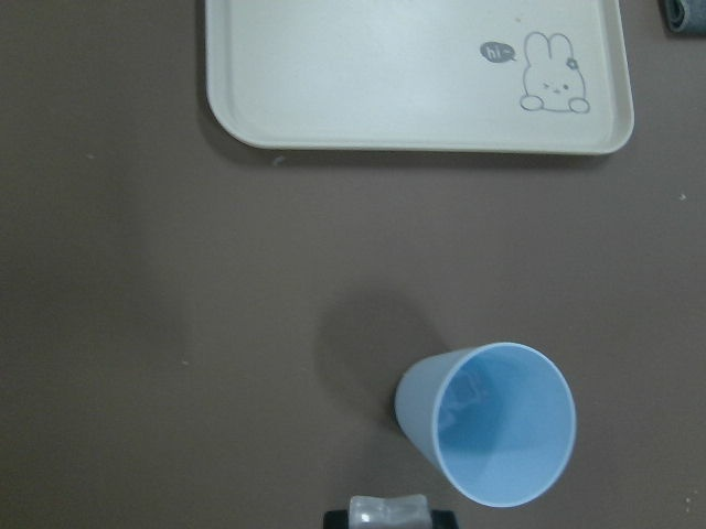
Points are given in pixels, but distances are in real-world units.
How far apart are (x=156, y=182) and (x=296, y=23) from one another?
0.136m

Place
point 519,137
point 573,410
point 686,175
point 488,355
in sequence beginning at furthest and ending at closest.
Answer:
point 686,175 > point 519,137 > point 488,355 > point 573,410

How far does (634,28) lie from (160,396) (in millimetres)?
440

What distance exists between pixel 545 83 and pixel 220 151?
0.785ft

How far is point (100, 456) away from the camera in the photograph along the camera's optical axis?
26.7 cm

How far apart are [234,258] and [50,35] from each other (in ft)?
0.535

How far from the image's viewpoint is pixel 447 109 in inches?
13.76

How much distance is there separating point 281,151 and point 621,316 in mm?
263

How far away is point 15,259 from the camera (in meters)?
0.270

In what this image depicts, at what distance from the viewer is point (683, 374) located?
372 mm

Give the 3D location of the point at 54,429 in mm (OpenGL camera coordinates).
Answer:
(-154, -83, -263)

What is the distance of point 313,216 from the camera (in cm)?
31.6

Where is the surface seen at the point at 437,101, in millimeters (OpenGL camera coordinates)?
(57, 113, -348)

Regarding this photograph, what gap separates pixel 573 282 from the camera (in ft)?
1.177

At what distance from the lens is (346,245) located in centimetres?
31.9

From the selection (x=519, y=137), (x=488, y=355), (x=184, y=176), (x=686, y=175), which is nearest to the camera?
(x=488, y=355)

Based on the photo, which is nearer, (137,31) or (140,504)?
(140,504)

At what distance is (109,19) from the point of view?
0.981ft

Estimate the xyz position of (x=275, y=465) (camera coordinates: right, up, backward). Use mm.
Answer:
(-44, -112, -289)

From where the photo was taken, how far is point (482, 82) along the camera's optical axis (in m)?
0.360

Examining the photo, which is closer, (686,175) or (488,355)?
(488,355)

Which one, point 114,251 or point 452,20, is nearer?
point 114,251

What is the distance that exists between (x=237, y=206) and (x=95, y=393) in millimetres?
128
